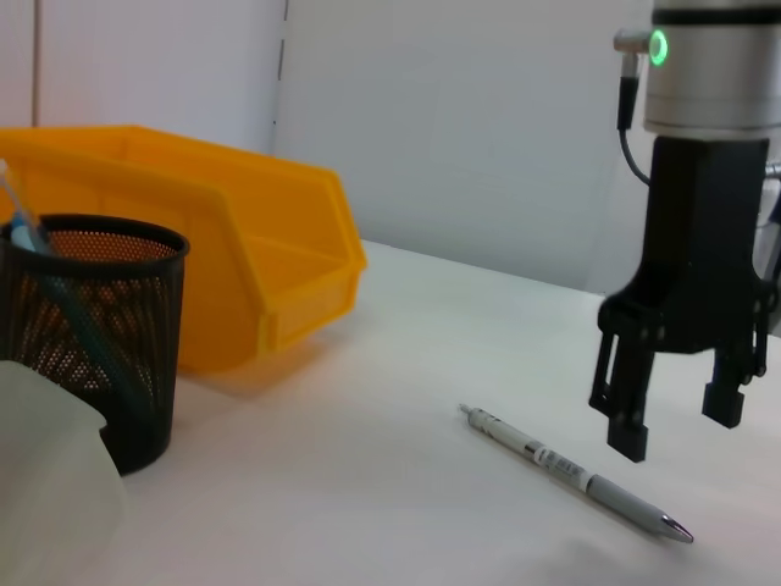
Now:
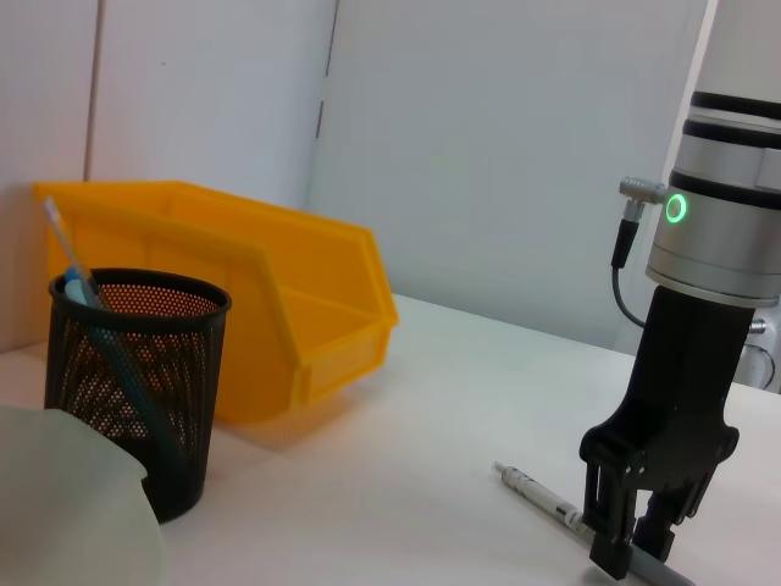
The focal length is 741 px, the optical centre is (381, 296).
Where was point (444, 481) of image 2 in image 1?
[415, 423]
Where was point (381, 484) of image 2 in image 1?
[351, 428]
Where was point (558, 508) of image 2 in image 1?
[526, 446]
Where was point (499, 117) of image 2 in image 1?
[466, 55]
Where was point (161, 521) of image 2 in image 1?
[124, 473]
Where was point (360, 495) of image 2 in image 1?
[330, 439]
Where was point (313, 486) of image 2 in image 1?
[282, 432]
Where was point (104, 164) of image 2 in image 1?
[53, 107]
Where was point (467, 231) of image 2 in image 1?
[436, 174]
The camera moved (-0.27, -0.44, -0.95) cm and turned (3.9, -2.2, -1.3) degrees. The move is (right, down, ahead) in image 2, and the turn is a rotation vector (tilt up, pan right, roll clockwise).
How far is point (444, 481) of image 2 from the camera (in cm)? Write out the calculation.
In image 1: (415, 423)
Lens distortion: small
Without the rotation = (415, 423) rotated by (-3.9, 2.2, 1.3) degrees = (441, 477)
Parallax in y = 477 − 481 = -4 px, too small to triangulate
Depth by eye ≈ 44.3 cm
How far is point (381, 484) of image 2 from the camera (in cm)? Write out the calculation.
In image 1: (351, 428)
Lens distortion: small
Without the rotation = (351, 428) rotated by (-3.9, 2.2, 1.3) degrees = (376, 480)
Parallax in x = 376 − 381 = -5 px, too small to triangulate
Depth by eye ≈ 42.7 cm
